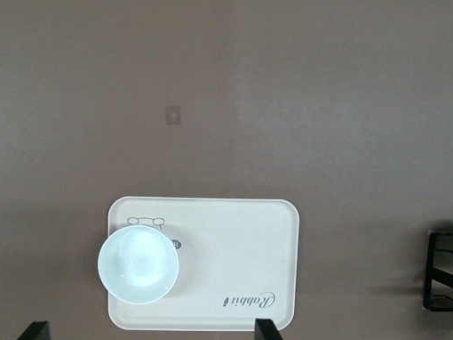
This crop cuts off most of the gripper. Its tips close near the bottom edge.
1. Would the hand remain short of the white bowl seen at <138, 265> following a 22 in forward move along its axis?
No
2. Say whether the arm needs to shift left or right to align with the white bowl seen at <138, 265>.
Left
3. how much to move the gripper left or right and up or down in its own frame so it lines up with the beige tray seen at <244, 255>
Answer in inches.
Right 4.8 in, then down 2.7 in
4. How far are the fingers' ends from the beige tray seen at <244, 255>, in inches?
About 16.5 in
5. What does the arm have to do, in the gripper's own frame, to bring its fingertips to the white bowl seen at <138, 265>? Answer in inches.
Left 2.0 in, then down 3.2 in, then forward 14.9 in
